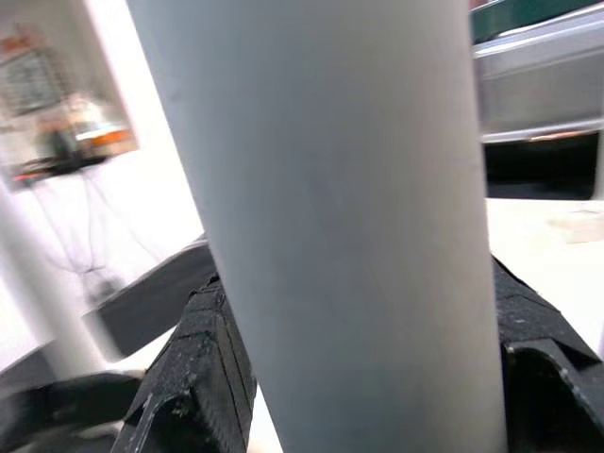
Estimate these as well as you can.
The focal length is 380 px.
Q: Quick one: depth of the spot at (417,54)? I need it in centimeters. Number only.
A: 4.5
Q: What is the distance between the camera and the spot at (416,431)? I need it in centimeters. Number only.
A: 5.5
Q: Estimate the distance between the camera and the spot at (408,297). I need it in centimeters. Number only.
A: 5.1
